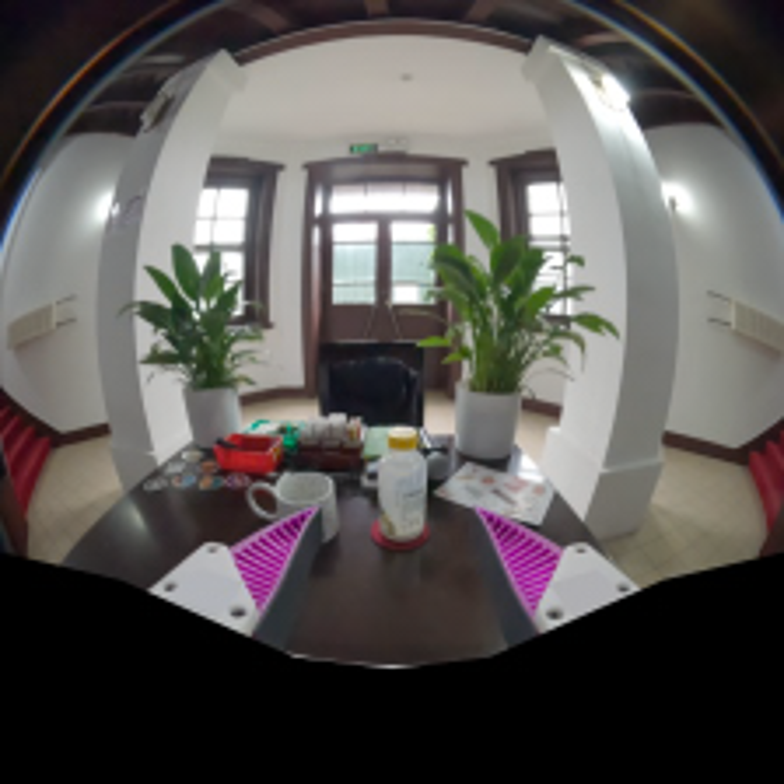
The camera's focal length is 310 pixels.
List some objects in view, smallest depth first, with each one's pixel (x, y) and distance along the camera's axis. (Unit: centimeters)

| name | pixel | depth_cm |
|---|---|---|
| white plastic bottle | [400, 474] | 38.5 |
| white mug | [295, 491] | 45.9 |
| paper sheet | [526, 495] | 51.6 |
| round sticker | [180, 481] | 52.3 |
| round sticker | [239, 481] | 55.8 |
| green potted plant | [197, 341] | 59.4 |
| green potted plant | [505, 323] | 63.9 |
| red plastic basket | [257, 453] | 66.6 |
| black office chair | [376, 390] | 112.4 |

